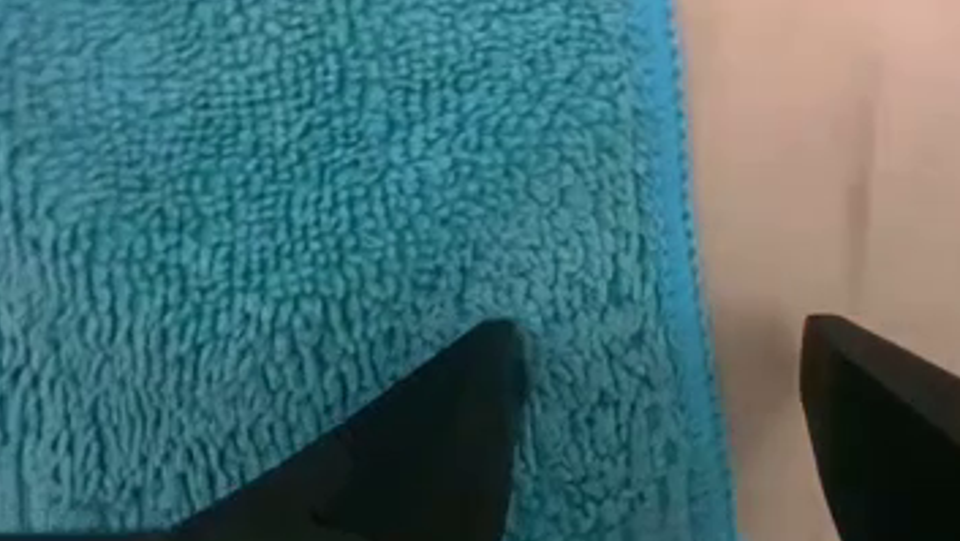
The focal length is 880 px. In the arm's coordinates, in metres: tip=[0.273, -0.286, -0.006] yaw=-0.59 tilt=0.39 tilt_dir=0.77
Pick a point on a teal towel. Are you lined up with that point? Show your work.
Teal towel: pixel (186, 50)
Spot straight below the gripper: (644, 352)
Error right in the picture ≈ -0.057 m
Error up in the picture ≈ 0.039 m
Picture right, in the arm's axes = (cos(yaw), sin(yaw)) = (cos(-0.59), sin(-0.59)) = (0.831, -0.556)
Picture up, in the arm's axes = (-sin(yaw), cos(yaw)) = (0.556, 0.831)
Move = error right * picture right + error up * picture up = -0.057 * (0.831, -0.556) + 0.039 * (0.556, 0.831) = (-0.026, 0.064) m
Goal = tip + move = (0.273, -0.286) + (-0.026, 0.064) = (0.247, -0.222) m
Distance to move = sqrt((-0.026)^2 + 0.064^2) = 0.069 m
Lined up (within 0.02 m)? 0.069 >= 0.02, so no
